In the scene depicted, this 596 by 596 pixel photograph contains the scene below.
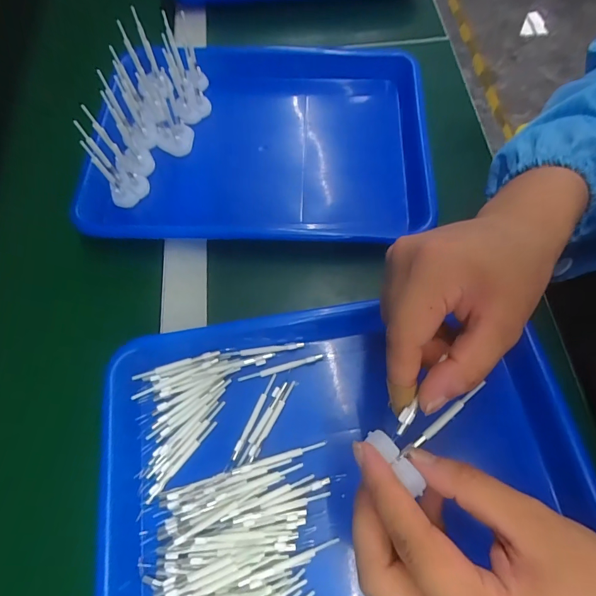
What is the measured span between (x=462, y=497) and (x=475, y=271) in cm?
11.1

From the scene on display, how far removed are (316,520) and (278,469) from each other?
4.3 centimetres

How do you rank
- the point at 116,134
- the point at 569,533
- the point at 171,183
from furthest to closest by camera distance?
1. the point at 171,183
2. the point at 116,134
3. the point at 569,533

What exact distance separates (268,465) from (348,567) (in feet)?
0.282

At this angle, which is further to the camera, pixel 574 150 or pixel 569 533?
pixel 574 150

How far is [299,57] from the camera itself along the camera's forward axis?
1.451ft

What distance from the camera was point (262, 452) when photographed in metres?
0.286

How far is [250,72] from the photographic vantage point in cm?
45.7

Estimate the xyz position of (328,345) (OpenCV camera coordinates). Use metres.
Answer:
(0.026, 0.040, 0.323)

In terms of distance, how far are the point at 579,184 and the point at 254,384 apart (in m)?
0.263

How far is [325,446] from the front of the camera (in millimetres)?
292

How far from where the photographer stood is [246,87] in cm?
46.0

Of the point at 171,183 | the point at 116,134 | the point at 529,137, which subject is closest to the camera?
the point at 529,137

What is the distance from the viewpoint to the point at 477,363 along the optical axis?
0.661 ft

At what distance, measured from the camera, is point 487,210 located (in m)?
0.264

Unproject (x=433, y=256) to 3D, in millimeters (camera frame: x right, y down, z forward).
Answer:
(71, -22, 203)

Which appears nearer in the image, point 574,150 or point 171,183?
point 574,150

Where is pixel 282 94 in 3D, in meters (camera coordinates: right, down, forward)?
(-0.018, -0.235, 0.458)

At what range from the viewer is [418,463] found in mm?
198

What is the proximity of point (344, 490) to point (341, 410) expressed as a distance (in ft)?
0.189

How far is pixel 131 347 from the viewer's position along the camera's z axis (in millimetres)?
301

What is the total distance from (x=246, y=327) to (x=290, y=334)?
3.6 centimetres

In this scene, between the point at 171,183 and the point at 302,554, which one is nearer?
the point at 302,554
